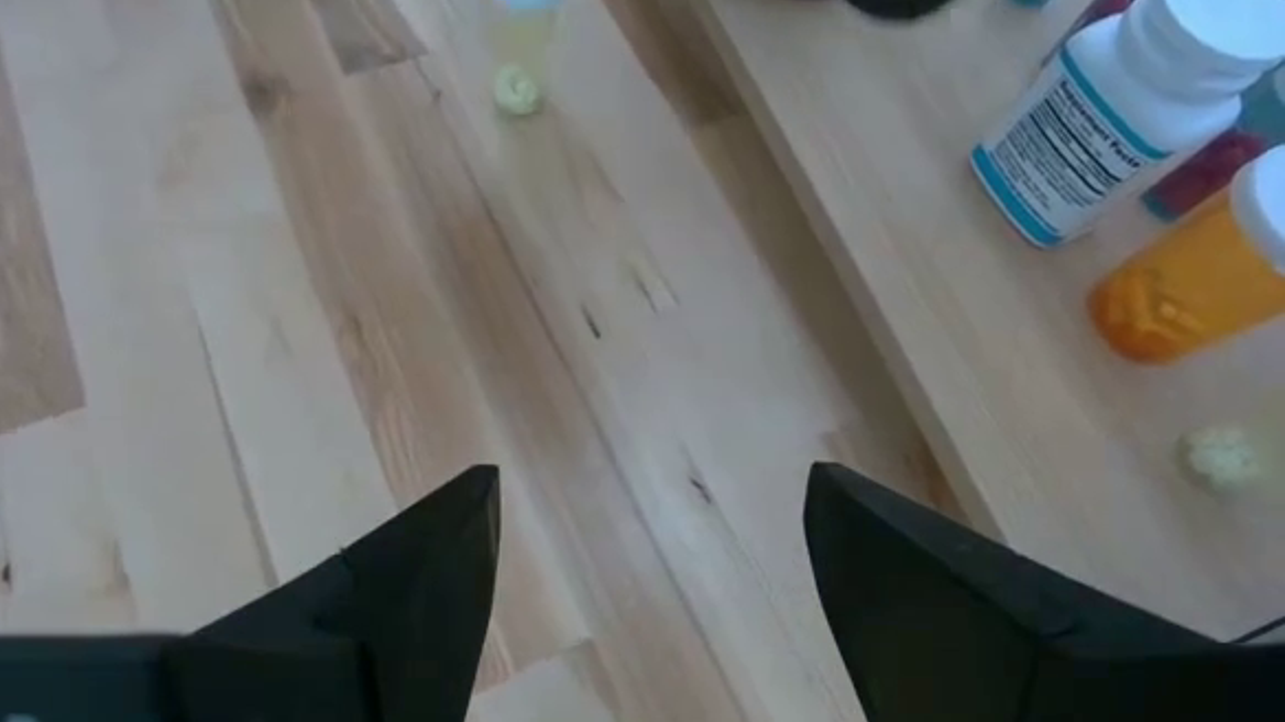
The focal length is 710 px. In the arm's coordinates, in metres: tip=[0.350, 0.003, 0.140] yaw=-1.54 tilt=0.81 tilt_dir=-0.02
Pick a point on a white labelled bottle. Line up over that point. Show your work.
White labelled bottle: pixel (1132, 84)
Spot straight below the gripper: (601, 621)
Offset right in the image ≈ 0.154 m
Offset up in the image ≈ 0.140 m
Image right, in the arm's axes = (cos(yaw), sin(yaw)) = (cos(-1.54), sin(-1.54)) = (0.031, -1.000)
Image up, in the arm's axes = (-sin(yaw), cos(yaw)) = (1.000, 0.031)
Move = offset right · image right + offset up · image up = 0.154 · (0.031, -1.000) + 0.140 · (1.000, 0.031) = (0.145, -0.150) m
Goal = tip + move = (0.350, 0.003) + (0.145, -0.150) = (0.495, -0.147) m
Distance to move = √(0.145² + (-0.150)²) = 0.209 m
Lined up before moving (within 0.02 m)? 0.209 ≥ 0.02, so no
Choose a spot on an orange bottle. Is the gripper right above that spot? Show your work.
Orange bottle: pixel (1198, 271)
Spot straight below the gripper: (601, 621)
Offset right in the image ≈ 0.184 m
Offset up in the image ≈ 0.095 m
Image right, in the arm's axes = (cos(yaw), sin(yaw)) = (cos(-1.54), sin(-1.54)) = (0.031, -1.000)
Image up, in the arm's axes = (-sin(yaw), cos(yaw)) = (1.000, 0.031)
Move = offset right · image right + offset up · image up = 0.184 · (0.031, -1.000) + 0.095 · (1.000, 0.031) = (0.101, -0.181) m
Goal = tip + move = (0.350, 0.003) + (0.101, -0.181) = (0.451, -0.178) m
Distance to move = √(0.101² + (-0.181)²) = 0.207 m
Lined up (within 0.02 m)? 0.207 ≥ 0.02, so no
